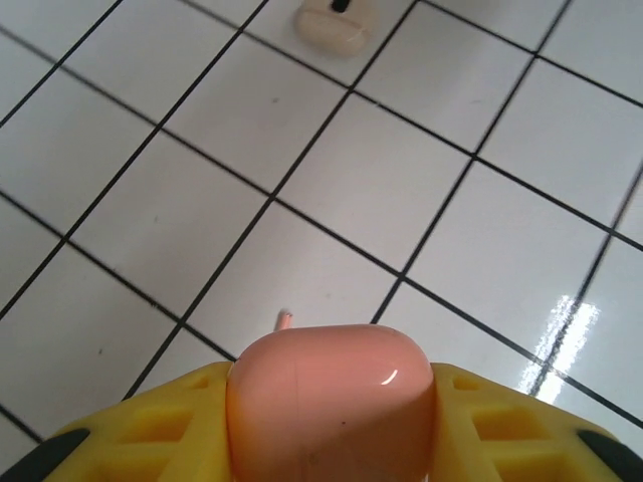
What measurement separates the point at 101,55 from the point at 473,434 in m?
0.352

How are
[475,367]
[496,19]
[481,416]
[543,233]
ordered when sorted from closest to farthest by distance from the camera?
[481,416]
[475,367]
[543,233]
[496,19]

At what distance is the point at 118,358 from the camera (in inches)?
9.54

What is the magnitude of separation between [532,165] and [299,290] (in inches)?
7.10

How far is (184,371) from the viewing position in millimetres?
240

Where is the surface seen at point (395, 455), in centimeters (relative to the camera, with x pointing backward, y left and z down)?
(-8.0, -1.5, 4.3)

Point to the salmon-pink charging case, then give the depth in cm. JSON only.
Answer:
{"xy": [332, 423], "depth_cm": 7.6}

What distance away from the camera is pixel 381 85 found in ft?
0.949

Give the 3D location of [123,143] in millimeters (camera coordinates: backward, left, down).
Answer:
(-281, 140, -71)

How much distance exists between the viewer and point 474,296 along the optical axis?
248mm

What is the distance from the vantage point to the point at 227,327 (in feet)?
0.808

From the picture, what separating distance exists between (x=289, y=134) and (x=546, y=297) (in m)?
0.200

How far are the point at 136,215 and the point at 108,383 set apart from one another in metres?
0.107

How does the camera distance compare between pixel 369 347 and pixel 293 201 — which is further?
pixel 293 201

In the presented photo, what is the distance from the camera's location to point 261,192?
0.883 feet

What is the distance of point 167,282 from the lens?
0.254 meters

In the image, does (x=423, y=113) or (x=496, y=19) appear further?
(x=496, y=19)

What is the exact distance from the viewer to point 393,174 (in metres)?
0.271
